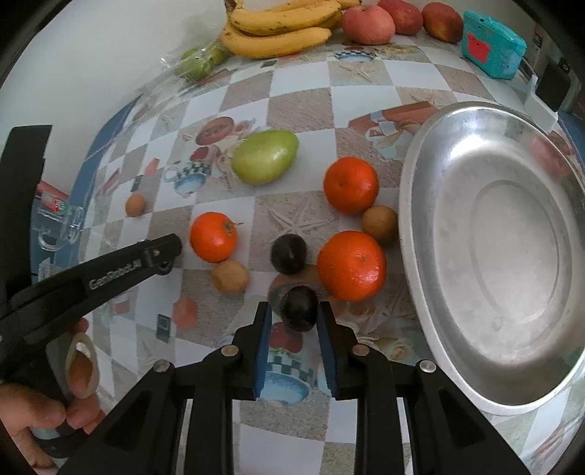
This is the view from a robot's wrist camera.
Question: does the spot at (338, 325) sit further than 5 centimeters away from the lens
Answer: yes

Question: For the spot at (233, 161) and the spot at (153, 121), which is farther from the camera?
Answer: the spot at (153, 121)

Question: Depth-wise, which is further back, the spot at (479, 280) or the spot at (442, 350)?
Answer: the spot at (479, 280)

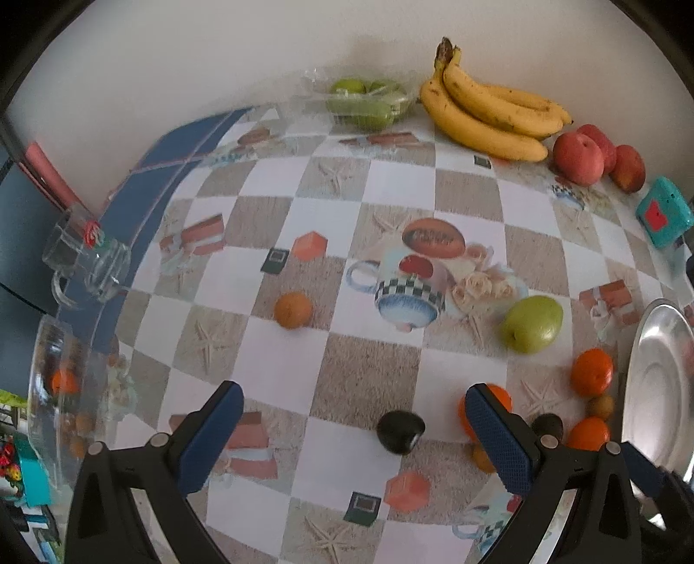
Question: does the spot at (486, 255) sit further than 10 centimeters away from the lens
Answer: yes

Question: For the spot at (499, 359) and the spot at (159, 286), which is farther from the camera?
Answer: the spot at (159, 286)

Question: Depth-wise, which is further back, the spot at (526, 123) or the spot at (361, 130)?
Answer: the spot at (361, 130)

